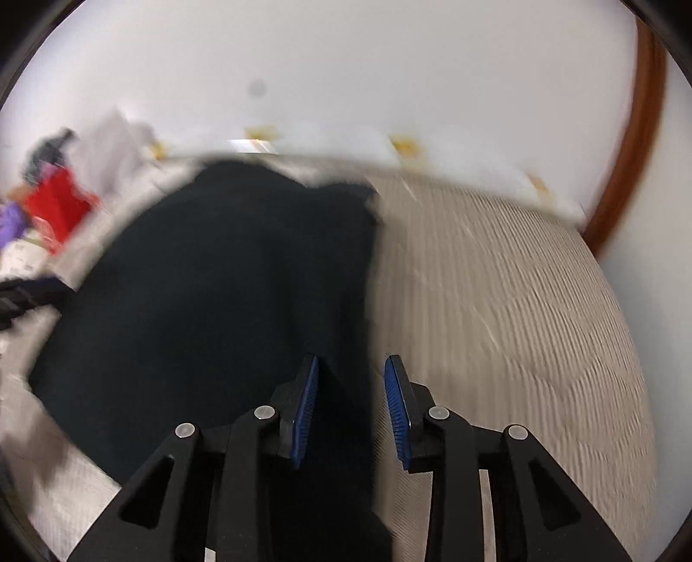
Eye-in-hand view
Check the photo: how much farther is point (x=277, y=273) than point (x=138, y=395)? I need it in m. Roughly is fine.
0.06 meters
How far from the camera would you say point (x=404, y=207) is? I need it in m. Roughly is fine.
0.32 meters
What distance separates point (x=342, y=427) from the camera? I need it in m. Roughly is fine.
0.11 meters
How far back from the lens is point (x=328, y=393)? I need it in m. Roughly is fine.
0.12 meters
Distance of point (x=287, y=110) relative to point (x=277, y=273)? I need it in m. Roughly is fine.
0.38 meters
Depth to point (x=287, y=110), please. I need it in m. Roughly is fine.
0.39 meters
